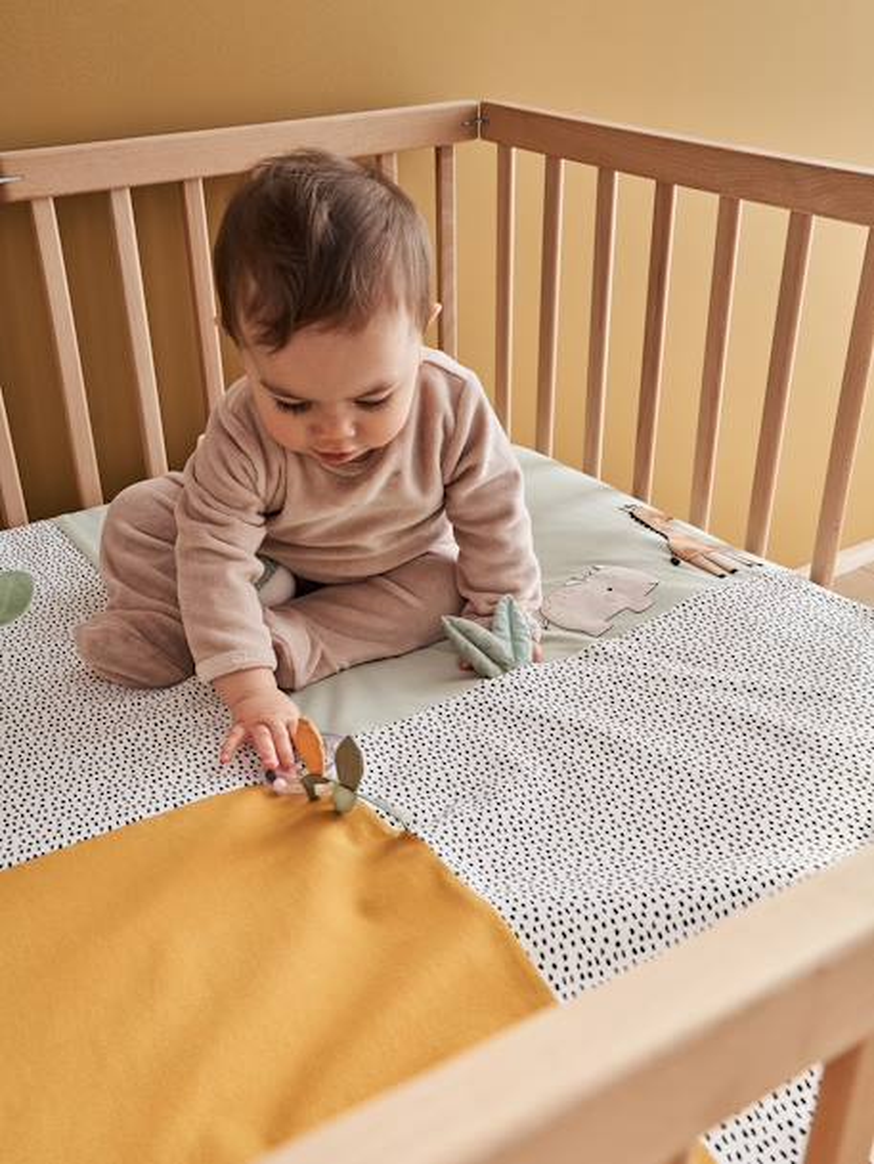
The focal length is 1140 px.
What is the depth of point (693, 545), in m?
1.270
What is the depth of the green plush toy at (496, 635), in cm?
107.8
